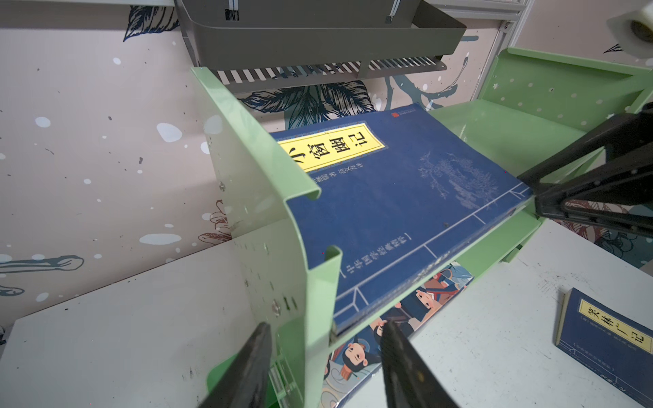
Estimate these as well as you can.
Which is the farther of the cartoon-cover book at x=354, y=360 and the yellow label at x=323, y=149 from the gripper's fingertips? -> the cartoon-cover book
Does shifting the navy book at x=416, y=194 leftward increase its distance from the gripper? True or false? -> false
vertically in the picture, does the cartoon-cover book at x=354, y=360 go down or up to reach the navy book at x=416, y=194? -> up
